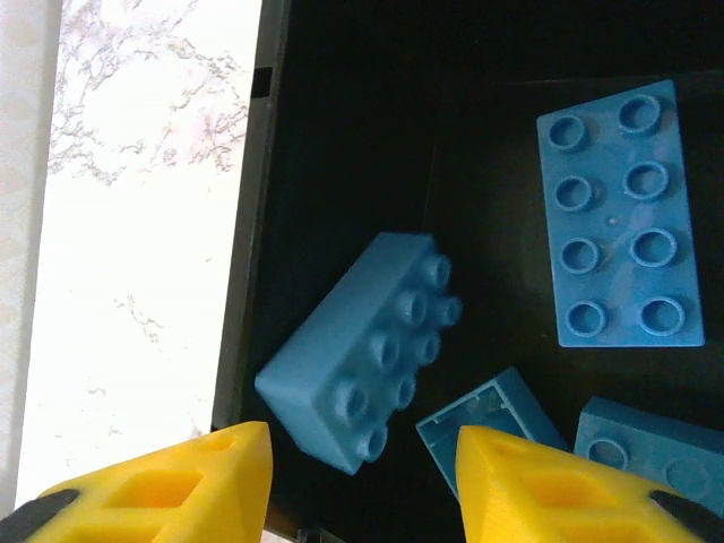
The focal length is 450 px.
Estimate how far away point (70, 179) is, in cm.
35.3
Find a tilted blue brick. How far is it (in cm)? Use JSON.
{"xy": [362, 362], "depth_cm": 11.2}
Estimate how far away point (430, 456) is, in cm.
16.1
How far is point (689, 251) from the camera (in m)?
0.10
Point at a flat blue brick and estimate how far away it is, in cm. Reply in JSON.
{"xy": [615, 216], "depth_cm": 11.1}
